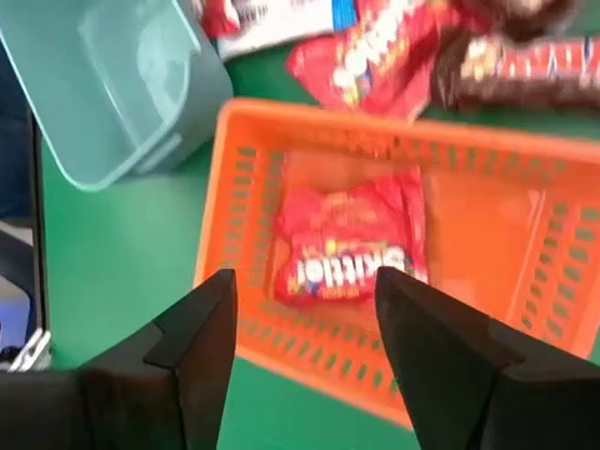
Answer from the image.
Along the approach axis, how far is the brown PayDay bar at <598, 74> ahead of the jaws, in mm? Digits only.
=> 62
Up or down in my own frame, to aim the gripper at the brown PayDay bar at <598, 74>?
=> up
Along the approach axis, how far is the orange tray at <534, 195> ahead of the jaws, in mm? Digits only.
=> 76
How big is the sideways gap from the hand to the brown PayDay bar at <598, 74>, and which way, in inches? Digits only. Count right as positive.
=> 4.4
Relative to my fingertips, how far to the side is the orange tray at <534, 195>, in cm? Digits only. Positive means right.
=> 10.9
